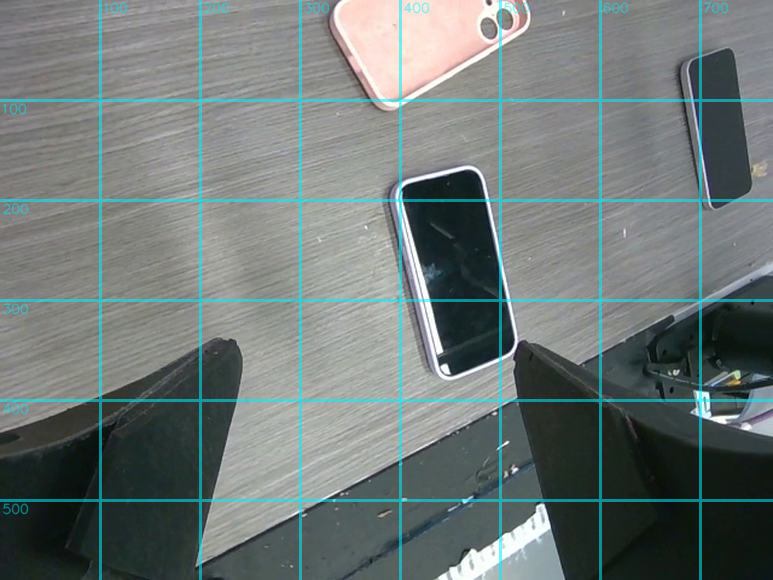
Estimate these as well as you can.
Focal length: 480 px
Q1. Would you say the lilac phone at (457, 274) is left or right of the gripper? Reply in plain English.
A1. Hmm, right.

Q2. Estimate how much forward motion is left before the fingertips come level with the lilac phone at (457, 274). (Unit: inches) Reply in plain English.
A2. Approx. 6.0 inches.

